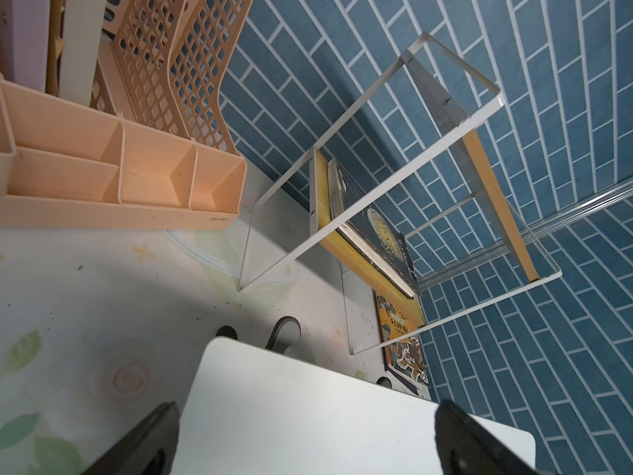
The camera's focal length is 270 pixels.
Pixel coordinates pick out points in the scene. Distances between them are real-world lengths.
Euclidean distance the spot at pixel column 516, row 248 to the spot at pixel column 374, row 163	38.2 centimetres.
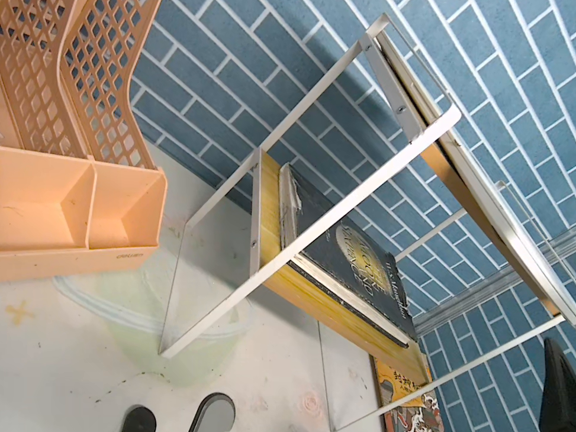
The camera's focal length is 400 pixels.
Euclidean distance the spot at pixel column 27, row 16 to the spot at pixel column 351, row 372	65.1 centimetres.
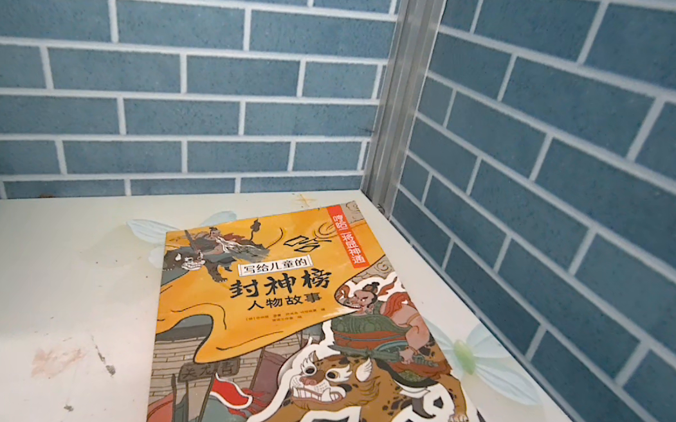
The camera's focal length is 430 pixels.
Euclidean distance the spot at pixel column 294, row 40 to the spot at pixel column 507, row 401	36.5 centimetres.
